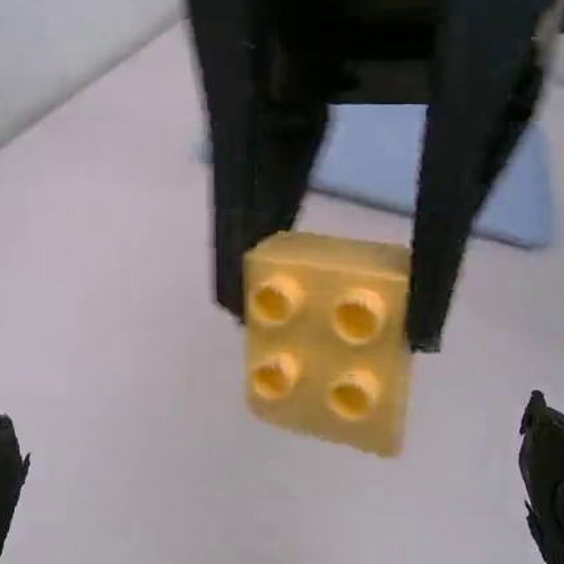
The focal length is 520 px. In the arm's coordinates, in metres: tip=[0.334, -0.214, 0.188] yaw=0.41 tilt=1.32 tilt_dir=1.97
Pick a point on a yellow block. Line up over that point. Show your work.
Yellow block: at (315, 351)
Where the gripper would land: below the picture
Offset right in the picture: about 0.008 m
Offset up in the picture: about 0.011 m
Picture right, in the arm's axes = (cos(yaw), sin(yaw)) = (cos(0.41), sin(0.41)) = (0.917, 0.399)
Picture up, in the arm's axes = (-sin(yaw), cos(yaw)) = (-0.399, 0.917)
Move = offset right * picture right + offset up * picture up = 0.008 * (0.917, 0.399) + 0.011 * (-0.399, 0.917) = (0.003, 0.013) m
Target = tip + move = (0.334, -0.214) + (0.003, 0.013) = (0.337, -0.201) m
Length of the move = sqrt(0.003^2 + 0.013^2) = 0.013 m
Lined up already (within 0.02 m)? 0.013 < 0.02, so yes
